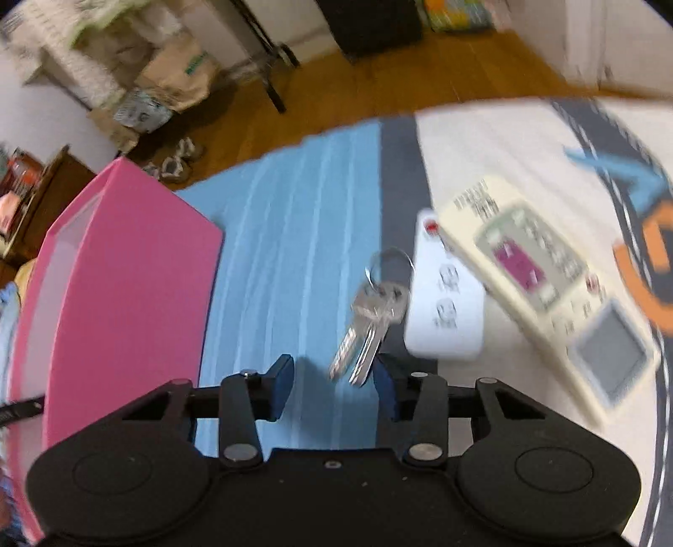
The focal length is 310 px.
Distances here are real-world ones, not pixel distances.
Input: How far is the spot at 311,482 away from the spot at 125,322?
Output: about 6.5 inches
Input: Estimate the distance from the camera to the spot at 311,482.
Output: about 2.0 inches
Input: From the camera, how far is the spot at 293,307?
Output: about 7.7 inches
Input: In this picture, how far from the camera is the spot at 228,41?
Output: about 42.6 inches
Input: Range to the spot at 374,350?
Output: about 6.1 inches
